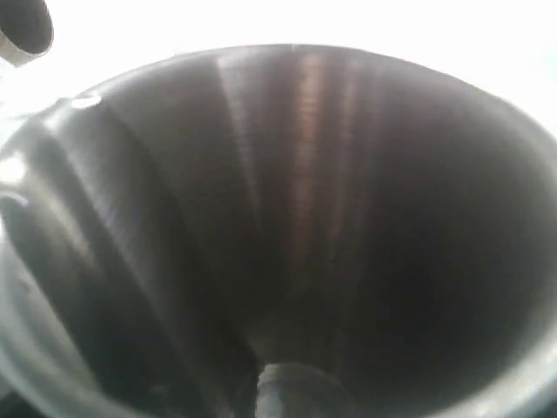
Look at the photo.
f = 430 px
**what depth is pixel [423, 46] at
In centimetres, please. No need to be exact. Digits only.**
59

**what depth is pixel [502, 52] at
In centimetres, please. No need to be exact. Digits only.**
55

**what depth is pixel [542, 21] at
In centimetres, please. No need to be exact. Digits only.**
56

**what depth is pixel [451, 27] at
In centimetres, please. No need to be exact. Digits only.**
59

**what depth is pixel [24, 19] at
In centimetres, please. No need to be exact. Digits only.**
33

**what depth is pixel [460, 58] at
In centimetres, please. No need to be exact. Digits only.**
57

